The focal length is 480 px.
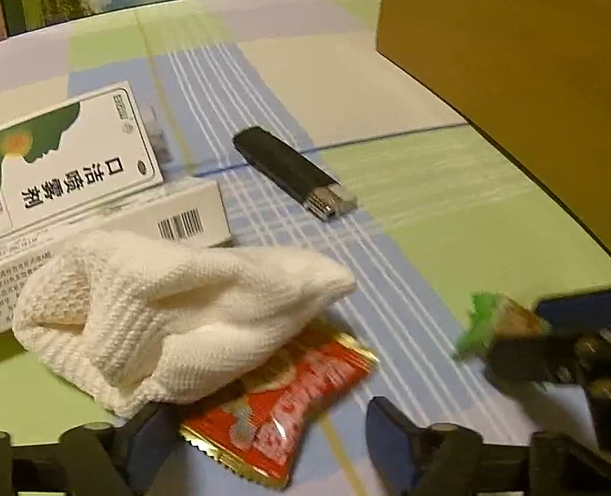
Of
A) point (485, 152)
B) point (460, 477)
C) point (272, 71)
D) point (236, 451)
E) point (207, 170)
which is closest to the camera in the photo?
point (460, 477)

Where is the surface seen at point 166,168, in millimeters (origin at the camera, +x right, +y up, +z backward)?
(-78, 46, -264)

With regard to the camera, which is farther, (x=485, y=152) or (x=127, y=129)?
(x=485, y=152)

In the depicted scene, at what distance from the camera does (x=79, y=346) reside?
14.8 centimetres

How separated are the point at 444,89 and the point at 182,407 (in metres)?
0.306

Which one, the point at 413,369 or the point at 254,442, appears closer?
the point at 254,442

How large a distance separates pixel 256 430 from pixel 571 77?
251 mm

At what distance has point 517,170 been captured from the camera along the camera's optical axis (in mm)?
301

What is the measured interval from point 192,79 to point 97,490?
32.6 centimetres

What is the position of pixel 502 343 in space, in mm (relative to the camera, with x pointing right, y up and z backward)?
(74, -34, -166)

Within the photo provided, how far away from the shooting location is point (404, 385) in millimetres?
180

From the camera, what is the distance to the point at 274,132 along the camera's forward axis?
0.298 m

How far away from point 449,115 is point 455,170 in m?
0.073

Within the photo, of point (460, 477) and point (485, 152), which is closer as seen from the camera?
point (460, 477)

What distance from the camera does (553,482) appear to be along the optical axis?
6.9 cm

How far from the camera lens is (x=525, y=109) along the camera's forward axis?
0.920 ft

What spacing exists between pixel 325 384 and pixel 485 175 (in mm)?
194

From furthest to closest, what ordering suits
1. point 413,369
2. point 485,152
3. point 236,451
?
point 485,152, point 413,369, point 236,451

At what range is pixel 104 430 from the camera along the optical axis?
0.322 ft

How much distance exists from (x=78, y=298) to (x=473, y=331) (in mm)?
147

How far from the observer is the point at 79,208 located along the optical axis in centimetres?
20.2

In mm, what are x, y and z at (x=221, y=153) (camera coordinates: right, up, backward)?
(-49, 56, -278)

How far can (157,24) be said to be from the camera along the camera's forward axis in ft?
1.399
